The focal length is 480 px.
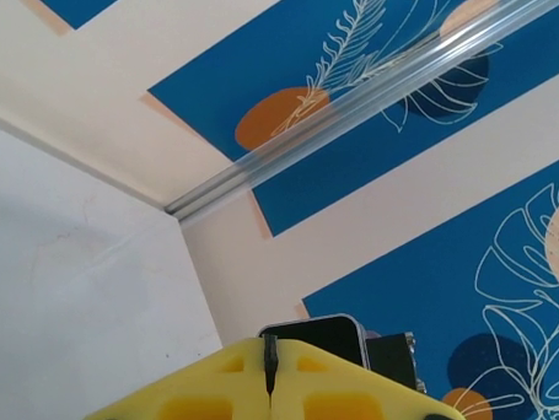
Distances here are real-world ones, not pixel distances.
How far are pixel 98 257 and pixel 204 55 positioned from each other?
0.271 m

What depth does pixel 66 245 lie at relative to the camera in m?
0.504

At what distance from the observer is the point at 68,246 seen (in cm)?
50.3

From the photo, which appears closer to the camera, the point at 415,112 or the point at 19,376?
the point at 19,376

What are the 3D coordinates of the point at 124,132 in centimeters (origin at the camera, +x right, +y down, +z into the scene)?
(-20.8, -10.5, 63.8)

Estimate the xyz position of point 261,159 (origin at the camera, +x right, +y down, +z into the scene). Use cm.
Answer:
(-3.2, -8.7, 81.8)

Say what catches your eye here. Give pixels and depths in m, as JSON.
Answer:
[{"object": "key", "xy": [270, 356], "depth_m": 0.083}]

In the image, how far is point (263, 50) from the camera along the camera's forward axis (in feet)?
2.033

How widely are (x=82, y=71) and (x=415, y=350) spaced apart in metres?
0.552

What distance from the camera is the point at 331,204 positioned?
77.6 cm

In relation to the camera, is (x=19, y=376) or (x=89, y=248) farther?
(x=89, y=248)

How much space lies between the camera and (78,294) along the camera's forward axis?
1.569ft

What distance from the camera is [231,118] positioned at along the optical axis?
713 millimetres

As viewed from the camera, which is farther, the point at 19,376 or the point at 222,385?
the point at 19,376

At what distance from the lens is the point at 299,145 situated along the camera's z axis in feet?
2.660

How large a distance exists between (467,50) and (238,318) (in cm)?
55.7

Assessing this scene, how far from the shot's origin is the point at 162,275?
2.176 feet
